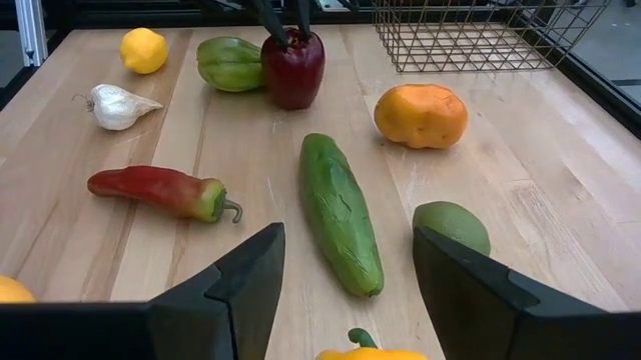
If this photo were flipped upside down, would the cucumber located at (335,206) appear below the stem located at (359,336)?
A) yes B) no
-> A
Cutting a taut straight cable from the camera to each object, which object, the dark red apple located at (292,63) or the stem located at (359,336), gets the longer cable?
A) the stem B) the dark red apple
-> B
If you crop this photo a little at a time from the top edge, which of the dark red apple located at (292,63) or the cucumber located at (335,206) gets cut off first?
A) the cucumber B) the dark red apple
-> B
